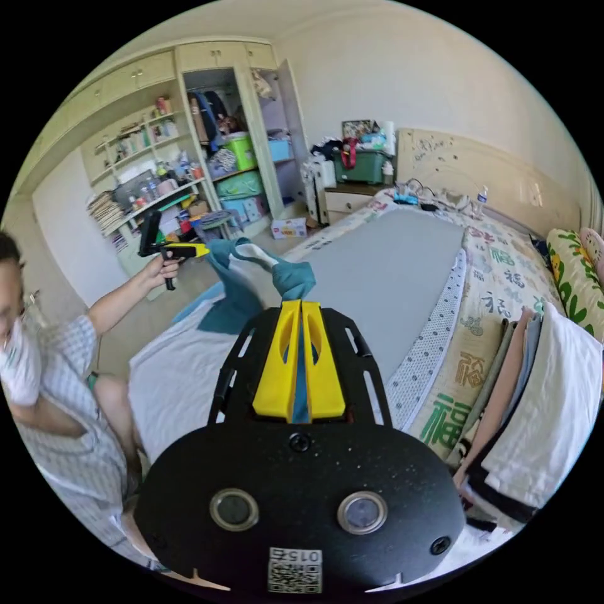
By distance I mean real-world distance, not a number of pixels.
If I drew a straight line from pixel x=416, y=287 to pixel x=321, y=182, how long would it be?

1.99 m

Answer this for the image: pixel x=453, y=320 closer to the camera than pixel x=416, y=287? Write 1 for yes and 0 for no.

1

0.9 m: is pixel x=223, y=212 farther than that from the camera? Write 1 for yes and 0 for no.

1

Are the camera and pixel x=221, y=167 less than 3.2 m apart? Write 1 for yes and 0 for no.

1

